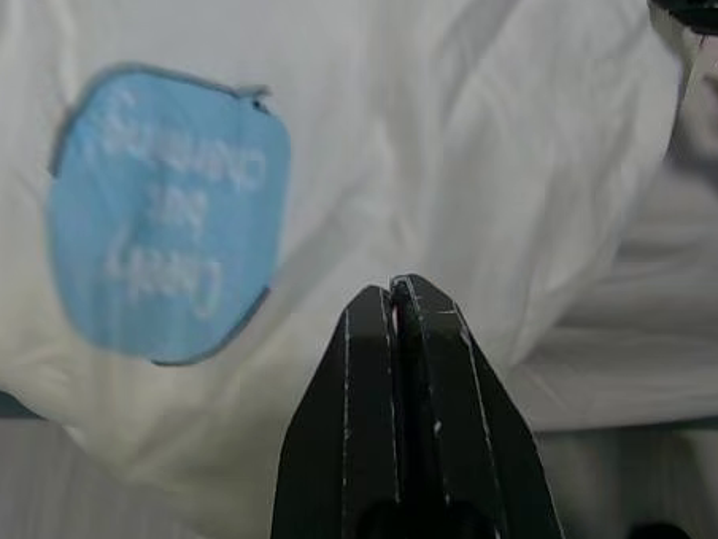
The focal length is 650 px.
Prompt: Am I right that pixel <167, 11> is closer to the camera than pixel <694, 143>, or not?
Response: yes

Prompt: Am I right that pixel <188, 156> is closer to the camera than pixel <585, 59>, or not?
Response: yes

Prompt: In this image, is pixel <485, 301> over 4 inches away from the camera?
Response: yes

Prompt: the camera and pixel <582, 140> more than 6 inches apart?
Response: yes

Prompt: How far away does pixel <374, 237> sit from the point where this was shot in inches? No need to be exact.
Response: 8

